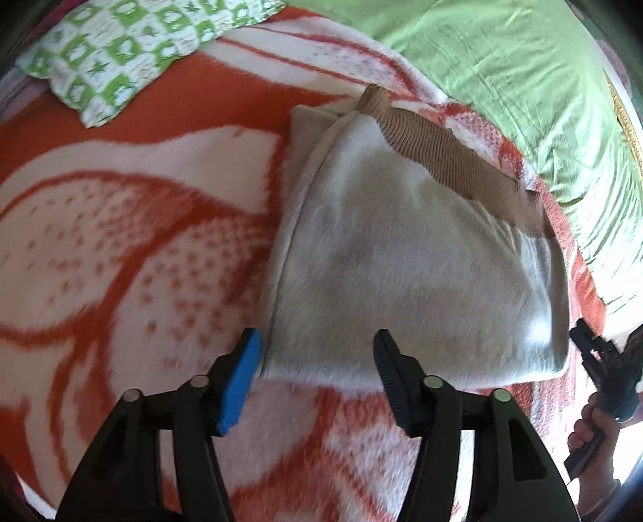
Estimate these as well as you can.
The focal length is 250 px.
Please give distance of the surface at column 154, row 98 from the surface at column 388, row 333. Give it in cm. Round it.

32 centimetres

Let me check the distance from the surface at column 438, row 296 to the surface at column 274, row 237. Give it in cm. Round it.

13 centimetres

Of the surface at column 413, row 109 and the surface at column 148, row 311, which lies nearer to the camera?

The surface at column 148, row 311

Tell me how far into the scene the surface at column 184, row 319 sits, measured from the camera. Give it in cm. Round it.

15 centimetres

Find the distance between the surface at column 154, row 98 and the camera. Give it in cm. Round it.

19 centimetres

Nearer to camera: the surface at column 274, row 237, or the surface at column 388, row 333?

The surface at column 388, row 333

